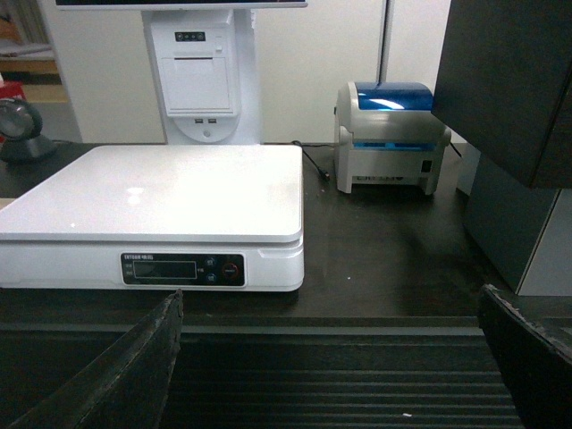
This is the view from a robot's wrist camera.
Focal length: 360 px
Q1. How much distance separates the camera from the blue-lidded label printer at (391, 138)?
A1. Around 59.1cm

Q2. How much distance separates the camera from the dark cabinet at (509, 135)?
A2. Around 32.4cm

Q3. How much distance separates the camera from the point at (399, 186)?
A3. Around 66.6cm

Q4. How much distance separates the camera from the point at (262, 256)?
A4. Around 37.8cm

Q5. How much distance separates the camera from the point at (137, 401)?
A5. Around 7.7cm

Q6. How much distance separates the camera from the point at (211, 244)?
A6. Around 37.2cm

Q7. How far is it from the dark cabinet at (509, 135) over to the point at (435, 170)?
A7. Around 30.3cm

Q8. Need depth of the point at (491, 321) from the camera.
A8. Around 9.3cm

